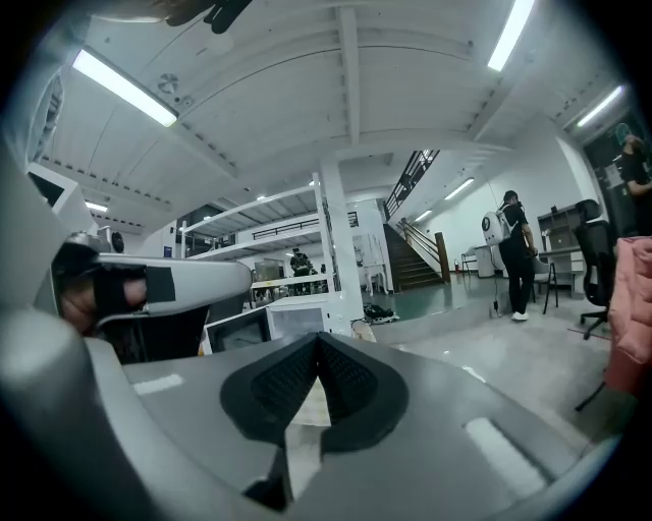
The range from the camera to point (317,136) is 182 centimeters.
The estimated depth of point (237,303) from the camera is 118 centimeters.
The camera's distance to point (385,119) comes out to 155 centimeters.
The scene depth at point (242,267) is 10 centimeters.
The distance from the camera to point (343,261) is 169 centimeters.
Point (204,145) appears at a camera distance of 144 centimeters.
